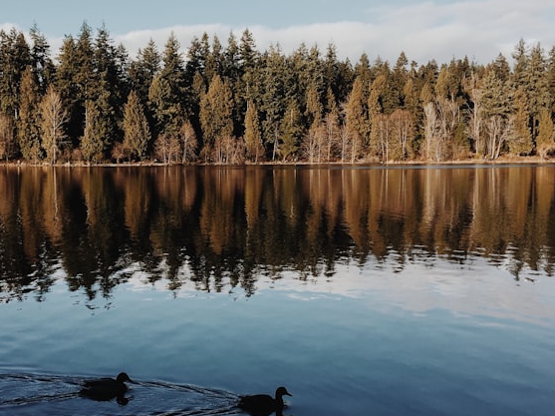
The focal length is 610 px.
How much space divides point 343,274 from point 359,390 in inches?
474

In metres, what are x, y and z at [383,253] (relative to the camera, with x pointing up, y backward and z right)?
(-2.24, -30.52, 5.06)

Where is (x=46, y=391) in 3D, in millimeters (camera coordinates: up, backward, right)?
(-3914, -12655, -4929)

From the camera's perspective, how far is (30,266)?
86.0 ft

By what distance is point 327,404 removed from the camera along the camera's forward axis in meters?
13.0

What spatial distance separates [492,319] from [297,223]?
2121 centimetres

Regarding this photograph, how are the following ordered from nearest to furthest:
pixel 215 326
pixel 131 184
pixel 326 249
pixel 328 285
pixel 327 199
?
pixel 215 326 → pixel 328 285 → pixel 326 249 → pixel 327 199 → pixel 131 184

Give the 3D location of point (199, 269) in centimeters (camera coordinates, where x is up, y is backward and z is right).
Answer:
(-267, -2621, -338)

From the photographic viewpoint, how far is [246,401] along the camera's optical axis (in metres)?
12.4

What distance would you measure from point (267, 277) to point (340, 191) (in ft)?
131

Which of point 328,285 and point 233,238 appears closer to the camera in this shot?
point 328,285

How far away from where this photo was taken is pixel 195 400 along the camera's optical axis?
12.8 metres

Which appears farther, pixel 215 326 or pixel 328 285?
pixel 328 285

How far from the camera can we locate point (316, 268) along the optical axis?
2687 centimetres

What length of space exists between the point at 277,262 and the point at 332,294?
19.9ft

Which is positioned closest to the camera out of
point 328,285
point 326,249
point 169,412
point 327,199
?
point 169,412

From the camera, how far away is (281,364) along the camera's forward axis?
15135mm

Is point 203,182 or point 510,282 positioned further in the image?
point 203,182

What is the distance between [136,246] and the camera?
31.5m

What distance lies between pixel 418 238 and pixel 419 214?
10.6 metres

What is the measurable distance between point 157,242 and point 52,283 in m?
9.93

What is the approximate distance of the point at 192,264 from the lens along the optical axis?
89.2 feet

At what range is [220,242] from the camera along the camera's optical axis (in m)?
32.9
